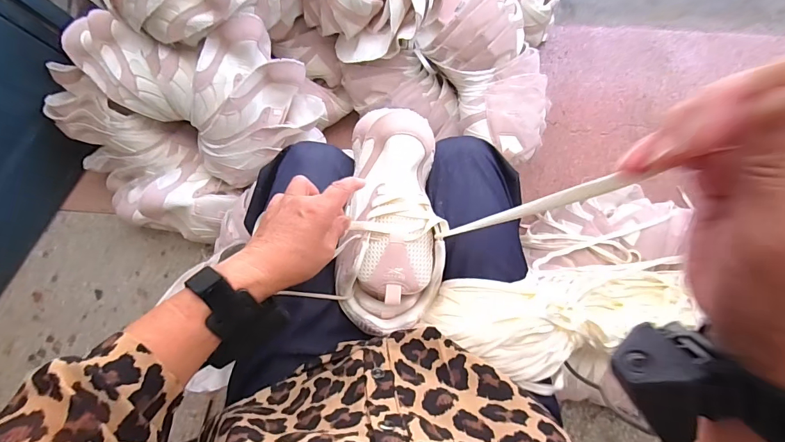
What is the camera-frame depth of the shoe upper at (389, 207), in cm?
43.6
